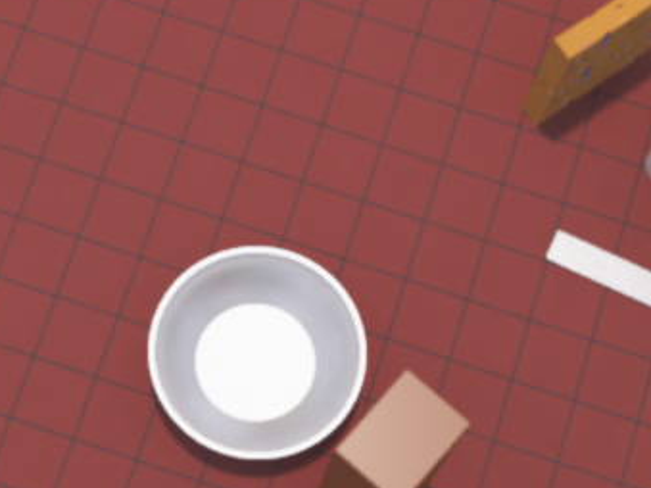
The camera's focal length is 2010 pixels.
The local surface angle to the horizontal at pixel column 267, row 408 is 1 degree.
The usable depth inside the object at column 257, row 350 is 2.5 cm.
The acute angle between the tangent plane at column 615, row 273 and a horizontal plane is 1 degree.
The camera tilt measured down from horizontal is 72 degrees.
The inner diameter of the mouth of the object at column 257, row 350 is 11.2 cm.
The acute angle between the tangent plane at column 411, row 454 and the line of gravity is 90 degrees.
